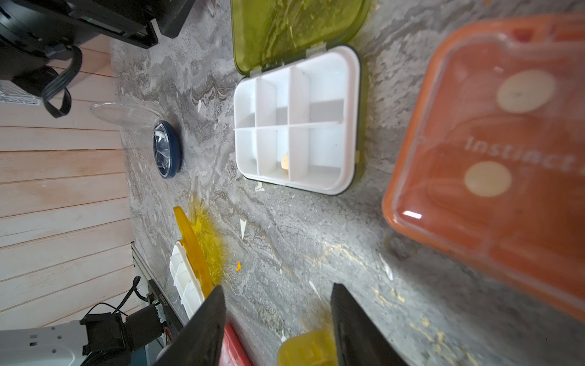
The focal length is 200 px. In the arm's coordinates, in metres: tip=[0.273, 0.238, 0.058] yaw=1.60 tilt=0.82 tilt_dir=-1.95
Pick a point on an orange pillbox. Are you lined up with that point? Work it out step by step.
Orange pillbox: pixel (493, 152)
Going straight down, the gripper lands at: (335, 257)
Offset right in the picture ≈ 0.062 m
Offset up in the picture ≈ 0.063 m
Picture right, in the arm's axes = (cos(yaw), sin(yaw)) = (cos(1.60), sin(1.60)) = (-0.029, 1.000)
Picture up, in the arm's axes = (-sin(yaw), cos(yaw)) = (-1.000, -0.029)
Move = offset right × picture right + offset up × picture up = 0.062 × (-0.029, 1.000) + 0.063 × (-1.000, -0.029) = (-0.065, 0.060) m
Target = tip + move = (0.273, 0.238) + (-0.065, 0.060) = (0.208, 0.298) m
Distance to move = √((-0.065)² + 0.060²) = 0.088 m
Lined up (within 0.02 m)? 0.088 ≥ 0.02, so no
